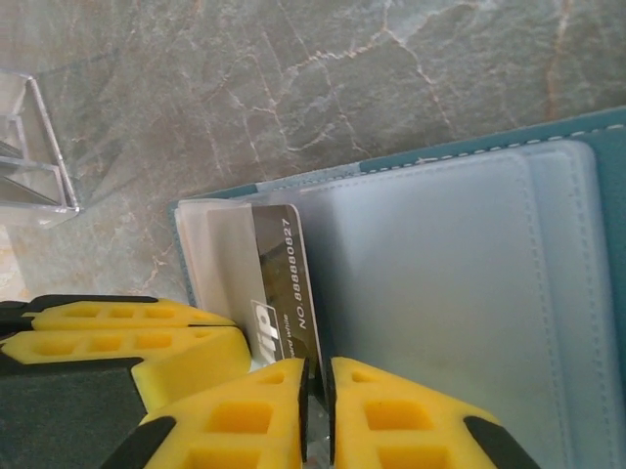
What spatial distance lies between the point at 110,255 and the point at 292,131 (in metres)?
0.19

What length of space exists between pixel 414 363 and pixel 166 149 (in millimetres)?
127

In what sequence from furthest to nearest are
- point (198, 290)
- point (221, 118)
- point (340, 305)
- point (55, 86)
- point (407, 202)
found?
point (55, 86) > point (198, 290) > point (221, 118) > point (340, 305) > point (407, 202)

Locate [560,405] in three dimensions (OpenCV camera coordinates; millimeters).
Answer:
(46, 33, 72)

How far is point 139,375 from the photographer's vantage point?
9.3 centimetres

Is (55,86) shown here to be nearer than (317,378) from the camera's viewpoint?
No

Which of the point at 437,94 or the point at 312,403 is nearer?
the point at 437,94

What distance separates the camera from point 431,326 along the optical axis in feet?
0.28

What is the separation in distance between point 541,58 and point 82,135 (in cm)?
23.5

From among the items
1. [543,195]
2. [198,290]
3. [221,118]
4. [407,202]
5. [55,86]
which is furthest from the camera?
[55,86]

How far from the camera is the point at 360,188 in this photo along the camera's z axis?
92 mm

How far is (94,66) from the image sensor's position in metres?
0.18

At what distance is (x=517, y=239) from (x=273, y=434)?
0.05m

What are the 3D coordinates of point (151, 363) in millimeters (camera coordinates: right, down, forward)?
(-41, 33, 94)

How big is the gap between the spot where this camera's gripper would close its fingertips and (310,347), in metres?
0.007

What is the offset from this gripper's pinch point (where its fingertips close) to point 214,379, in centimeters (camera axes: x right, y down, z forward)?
(-3.0, 0.8, 1.9)

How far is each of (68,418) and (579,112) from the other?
12.3 cm

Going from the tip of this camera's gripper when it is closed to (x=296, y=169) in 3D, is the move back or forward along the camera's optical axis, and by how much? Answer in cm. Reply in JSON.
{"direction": "forward", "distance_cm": 1.7}

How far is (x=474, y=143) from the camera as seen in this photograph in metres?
0.08

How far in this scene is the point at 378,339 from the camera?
0.10 m

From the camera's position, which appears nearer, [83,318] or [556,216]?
[556,216]

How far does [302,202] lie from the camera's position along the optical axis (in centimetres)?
10.8

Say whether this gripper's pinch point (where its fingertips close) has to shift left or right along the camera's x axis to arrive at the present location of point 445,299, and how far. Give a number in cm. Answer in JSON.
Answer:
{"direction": "right", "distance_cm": 2.7}

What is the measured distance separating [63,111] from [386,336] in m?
0.24

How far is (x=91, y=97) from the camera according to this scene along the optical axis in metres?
0.20

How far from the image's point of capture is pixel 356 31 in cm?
8.6

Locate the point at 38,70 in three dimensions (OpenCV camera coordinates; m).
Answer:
(-0.177, -0.102, 0.241)
